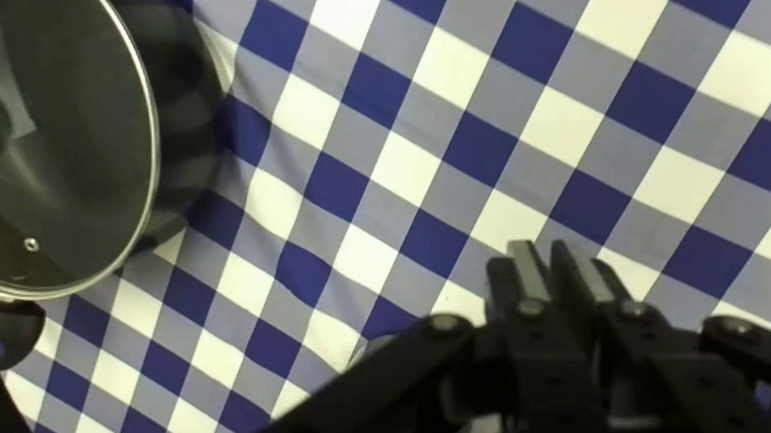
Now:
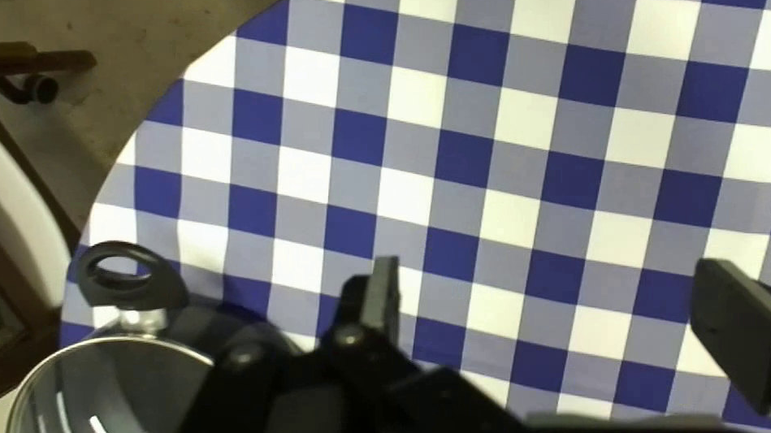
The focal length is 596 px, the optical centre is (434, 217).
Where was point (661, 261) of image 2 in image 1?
[661, 59]
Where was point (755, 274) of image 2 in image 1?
[763, 107]
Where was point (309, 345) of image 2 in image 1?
[231, 56]
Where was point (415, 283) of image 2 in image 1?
[370, 10]
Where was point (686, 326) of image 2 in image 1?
[661, 148]
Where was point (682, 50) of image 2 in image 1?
out of view
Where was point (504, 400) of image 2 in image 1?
[429, 184]
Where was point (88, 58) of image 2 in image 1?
out of view
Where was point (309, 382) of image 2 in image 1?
on the gripper
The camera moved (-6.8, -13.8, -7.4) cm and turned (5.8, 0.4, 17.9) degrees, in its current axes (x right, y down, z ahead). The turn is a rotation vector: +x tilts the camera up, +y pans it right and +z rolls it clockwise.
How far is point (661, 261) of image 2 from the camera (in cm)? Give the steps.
Same point in image 1: (661, 59)
Lens distortion: small
With the camera's turn undone = (661, 59) rotated by (-5.8, -0.4, -17.9) degrees = (602, 62)
Shift in y = 62 − 261 = -199 px
Pixels from centre = 62 − 217 = -155 px
Depth = (focal length × move down − pixels from centre × move ahead) ÷ shift = (596 × (-13.8) − (-155) × (-7.4)) ÷ (-199) = (-8224.8 − 1147) ÷ (-199) = -9371.8 ÷ (-199) = 47.1 cm
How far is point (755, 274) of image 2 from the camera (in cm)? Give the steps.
Same point in image 1: (763, 107)
Lens distortion: small
With the camera's turn undone = (763, 107) rotated by (-5.8, -0.4, -17.9) degrees = (711, 76)
Shift in y = 76 − 274 = -198 px
Pixels from centre = 76 − 217 = -141 px
Depth = (focal length × move down − pixels from centre × move ahead) ÷ shift = (596 × (-13.8) − (-141) × (-7.4)) ÷ (-198) = (-8224.8 − 1043.4) ÷ (-198) = -9268.2 ÷ (-198) = 46.8 cm
